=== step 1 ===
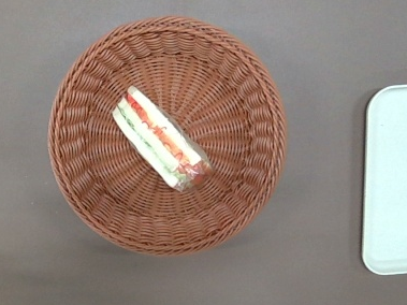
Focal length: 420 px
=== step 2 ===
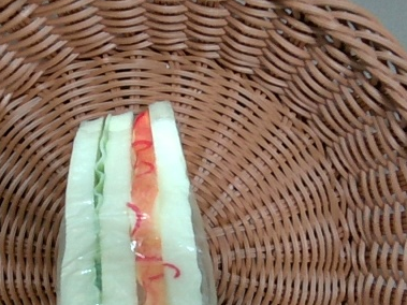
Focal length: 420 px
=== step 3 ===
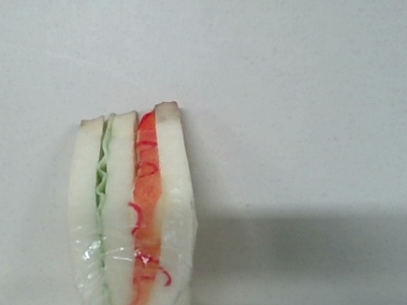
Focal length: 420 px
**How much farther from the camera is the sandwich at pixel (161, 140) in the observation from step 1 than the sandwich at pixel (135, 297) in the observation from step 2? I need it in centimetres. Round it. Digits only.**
34

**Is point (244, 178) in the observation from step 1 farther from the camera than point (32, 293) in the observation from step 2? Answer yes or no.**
yes

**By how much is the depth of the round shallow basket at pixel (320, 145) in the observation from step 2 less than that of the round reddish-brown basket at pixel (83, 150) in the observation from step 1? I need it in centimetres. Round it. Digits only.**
32

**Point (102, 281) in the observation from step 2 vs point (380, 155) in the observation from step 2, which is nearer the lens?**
point (102, 281) in the observation from step 2

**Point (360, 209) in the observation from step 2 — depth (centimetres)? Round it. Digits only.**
22

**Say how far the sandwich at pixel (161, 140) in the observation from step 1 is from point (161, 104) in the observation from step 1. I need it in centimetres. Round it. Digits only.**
9

